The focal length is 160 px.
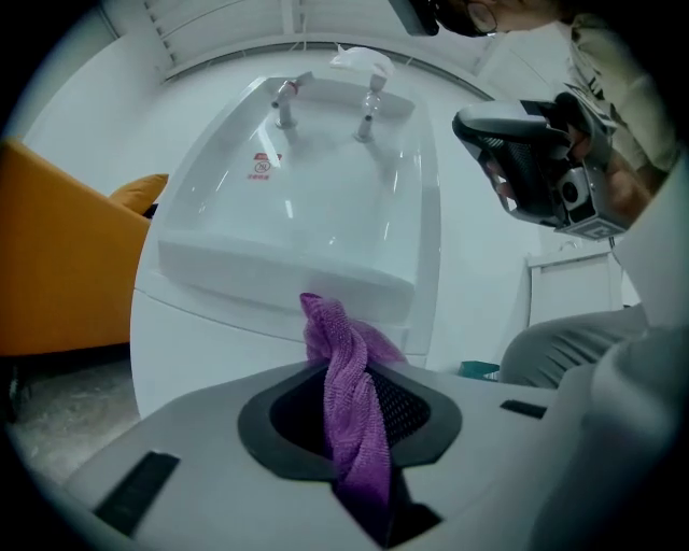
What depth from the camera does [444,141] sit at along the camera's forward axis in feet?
2.085

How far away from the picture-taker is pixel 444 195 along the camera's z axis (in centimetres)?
54.5

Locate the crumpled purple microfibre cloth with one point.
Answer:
[350, 399]

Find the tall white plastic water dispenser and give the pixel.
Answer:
(303, 184)

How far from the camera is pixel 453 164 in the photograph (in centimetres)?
60.6
